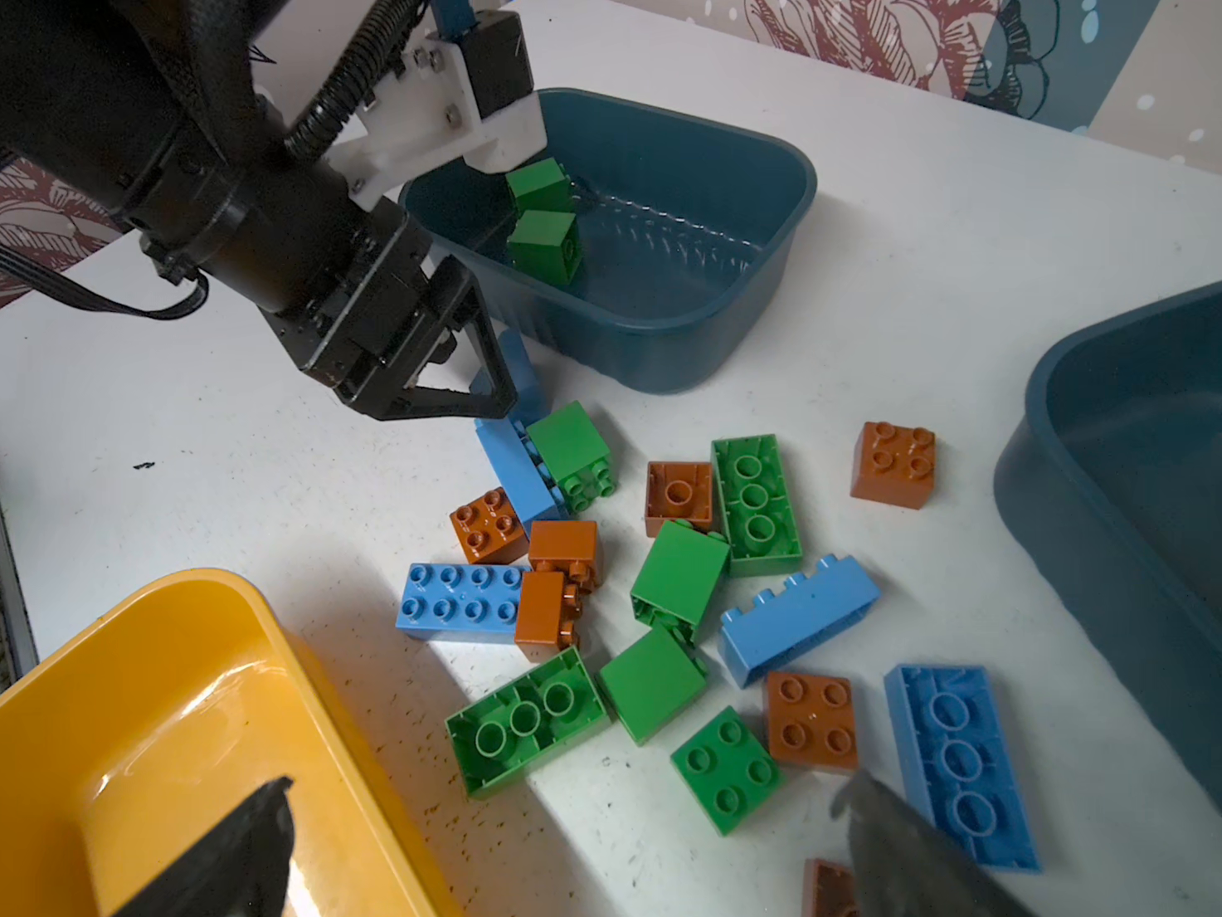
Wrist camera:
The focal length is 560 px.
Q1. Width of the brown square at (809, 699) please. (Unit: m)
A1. Approximately 0.032 meters

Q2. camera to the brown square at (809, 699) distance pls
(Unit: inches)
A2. Approximately 8.8 inches

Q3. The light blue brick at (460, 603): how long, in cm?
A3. Approximately 5.9 centimeters

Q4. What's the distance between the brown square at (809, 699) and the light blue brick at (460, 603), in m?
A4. Approximately 0.158 meters

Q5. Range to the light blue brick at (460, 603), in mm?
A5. Approximately 270 millimeters

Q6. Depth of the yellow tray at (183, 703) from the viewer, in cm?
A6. Approximately 28.1 centimeters

